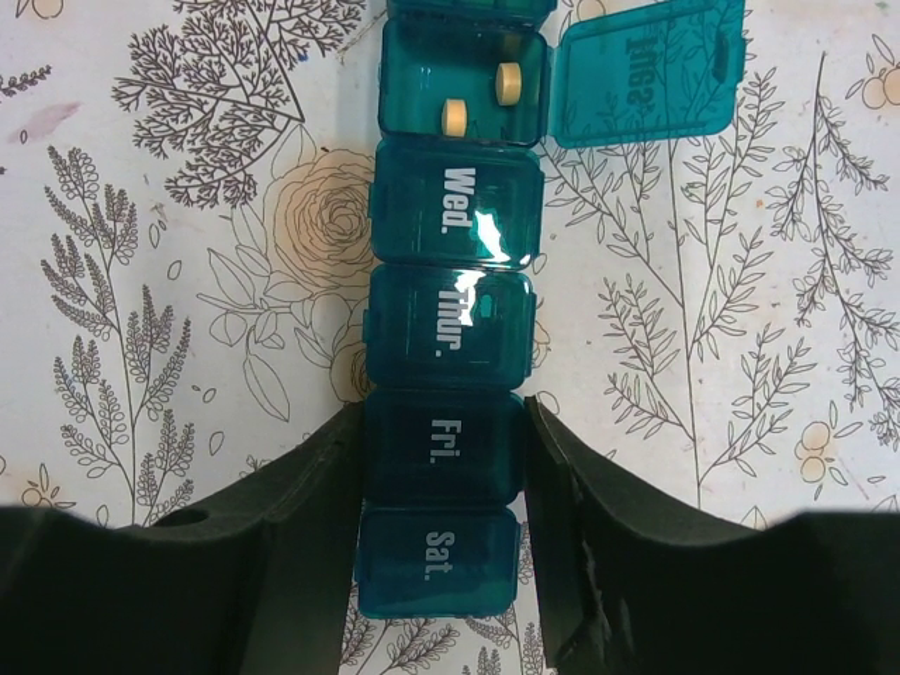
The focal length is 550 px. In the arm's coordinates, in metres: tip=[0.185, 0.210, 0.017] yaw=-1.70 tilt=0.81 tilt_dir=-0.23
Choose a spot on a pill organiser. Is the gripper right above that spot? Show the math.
Pill organiser: pixel (439, 446)
Going straight down, the gripper lands at: (445, 414)
Error right in the picture ≈ -0.003 m
Error up in the picture ≈ -0.004 m
Picture right, in the arm's axes = (cos(yaw), sin(yaw)) = (cos(-1.70), sin(-1.70)) = (-0.129, -0.992)
Picture up, in the arm's axes = (-sin(yaw), cos(yaw)) = (0.992, -0.129)
Move = error right * picture right + error up * picture up = -0.003 * (-0.129, -0.992) + (-0.004) * (0.992, -0.129) = (-0.004, 0.003) m
Target = tip + move = (0.185, 0.210) + (-0.004, 0.003) = (0.181, 0.213) m
Length of the move = sqrt((-0.004)^2 + 0.003^2) = 0.005 m
Lined up (within 0.02 m)? 0.005 < 0.02, so yes
